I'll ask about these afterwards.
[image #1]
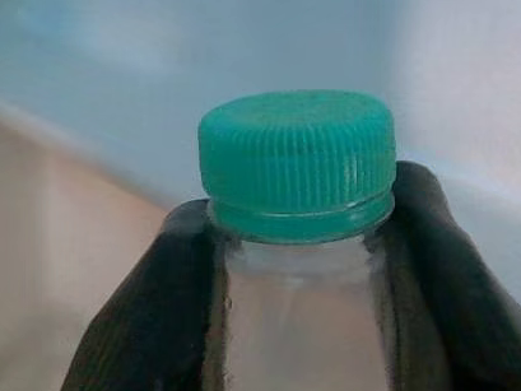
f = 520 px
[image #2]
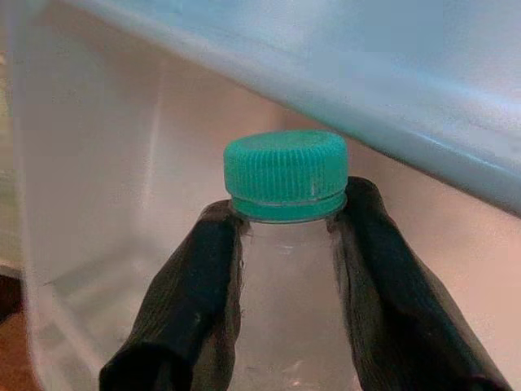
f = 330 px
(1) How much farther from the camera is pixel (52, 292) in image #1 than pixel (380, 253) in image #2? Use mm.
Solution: 229 millimeters
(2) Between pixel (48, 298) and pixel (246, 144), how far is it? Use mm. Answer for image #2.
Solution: about 218 millimeters
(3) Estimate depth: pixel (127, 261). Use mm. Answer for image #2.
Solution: about 259 millimeters
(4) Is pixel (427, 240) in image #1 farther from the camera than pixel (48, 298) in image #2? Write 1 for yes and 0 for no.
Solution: 0
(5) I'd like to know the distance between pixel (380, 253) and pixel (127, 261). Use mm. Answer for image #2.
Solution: about 237 millimeters
